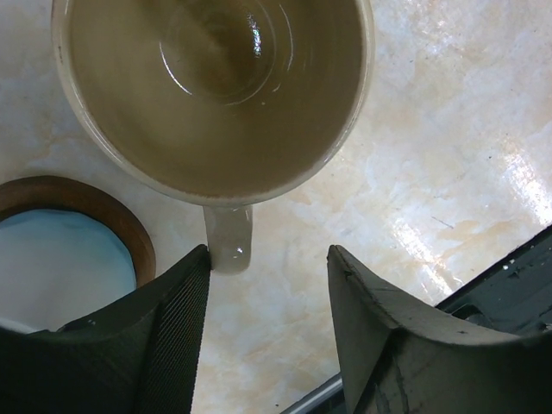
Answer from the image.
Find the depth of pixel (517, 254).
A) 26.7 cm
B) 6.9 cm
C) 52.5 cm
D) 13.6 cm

A) 26.7 cm

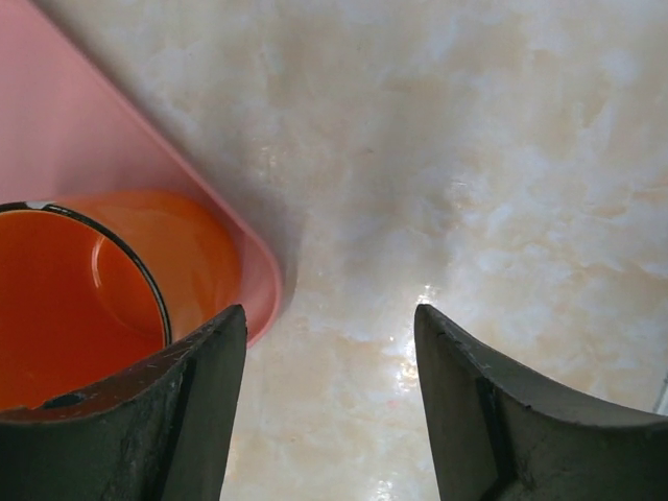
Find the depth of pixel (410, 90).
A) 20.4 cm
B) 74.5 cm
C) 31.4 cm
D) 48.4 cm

A) 20.4 cm

